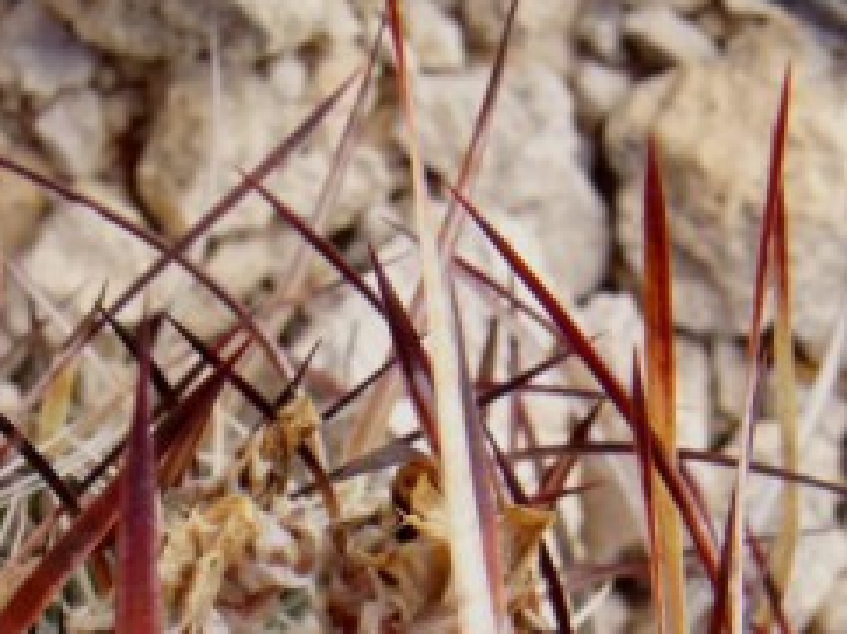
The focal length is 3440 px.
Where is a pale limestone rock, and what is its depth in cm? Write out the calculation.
Location: (239, 145)
Opposite edges: (148, 138), (383, 162)
Apparent size = √((383 − 148)² + (162 − 138)²) = 236 px
Physical size ≈ 1.9 cm
Depth = focal length × physical size / apparent size = 3440 × 1.9 / 236 = 27.7 cm
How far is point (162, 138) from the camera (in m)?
0.277
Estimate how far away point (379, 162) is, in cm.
28.2
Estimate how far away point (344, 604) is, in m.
0.196
